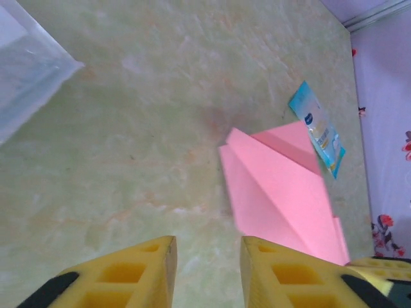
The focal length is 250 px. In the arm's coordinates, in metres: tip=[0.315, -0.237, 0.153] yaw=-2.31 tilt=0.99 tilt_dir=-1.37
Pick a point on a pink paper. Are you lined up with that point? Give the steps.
Pink paper: pixel (282, 186)
Where the gripper would land, going straight down: (89, 220)
Error right in the image: about 0.150 m
Error up in the image: about 0.034 m
Image right, in the arm's axes = (cos(yaw), sin(yaw)) = (cos(-2.31), sin(-2.31)) = (-0.674, -0.739)
Image up, in the arm's axes = (-sin(yaw), cos(yaw)) = (0.739, -0.674)
Move = error right * image right + error up * image up = 0.150 * (-0.674, -0.739) + 0.034 * (0.739, -0.674) = (-0.076, -0.134) m
Goal = tip + move = (0.315, -0.237) + (-0.076, -0.134) = (0.239, -0.371) m
Length of the move = sqrt((-0.076)^2 + (-0.134)^2) = 0.154 m
Lined up (within 0.02 m)? 0.154 >= 0.02, so no
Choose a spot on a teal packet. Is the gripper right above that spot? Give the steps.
Teal packet: pixel (318, 128)
Where the gripper would land, going straight down: (89, 220)
Error right in the image: about 0.363 m
Error up in the image: about 0.157 m
Image right, in the arm's axes = (cos(yaw), sin(yaw)) = (cos(-2.31), sin(-2.31)) = (-0.674, -0.739)
Image up, in the arm's axes = (-sin(yaw), cos(yaw)) = (0.739, -0.674)
Move = error right * image right + error up * image up = 0.363 * (-0.674, -0.739) + 0.157 * (0.739, -0.674) = (-0.129, -0.374) m
Goal = tip + move = (0.315, -0.237) + (-0.129, -0.374) = (0.186, -0.611) m
Length of the move = sqrt((-0.129)^2 + (-0.374)^2) = 0.396 m
Lined up (within 0.02 m)? 0.396 >= 0.02, so no
